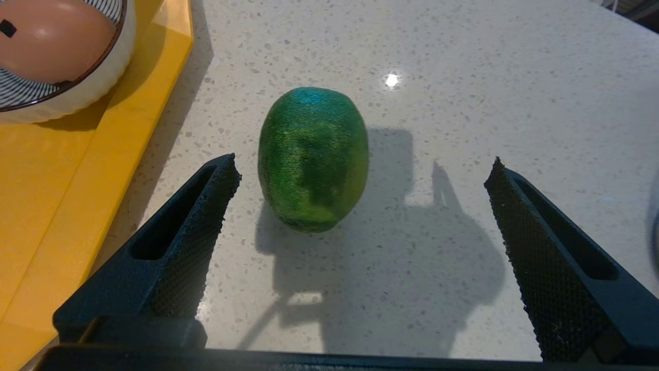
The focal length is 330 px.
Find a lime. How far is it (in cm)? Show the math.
Pixel: (312, 159)
Edge pixels: (313, 87), (313, 232)
Size in the image = 232 - 87 = 145 px
Real size: about 8.1 cm
Distance = focal length * real size / size in the image = 330 * 8.1 / 145 = 18.4 cm
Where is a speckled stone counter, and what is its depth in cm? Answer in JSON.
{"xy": [463, 78], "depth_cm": 26.3}
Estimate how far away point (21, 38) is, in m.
0.158
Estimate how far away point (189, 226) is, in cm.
8.7
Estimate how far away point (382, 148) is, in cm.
24.1
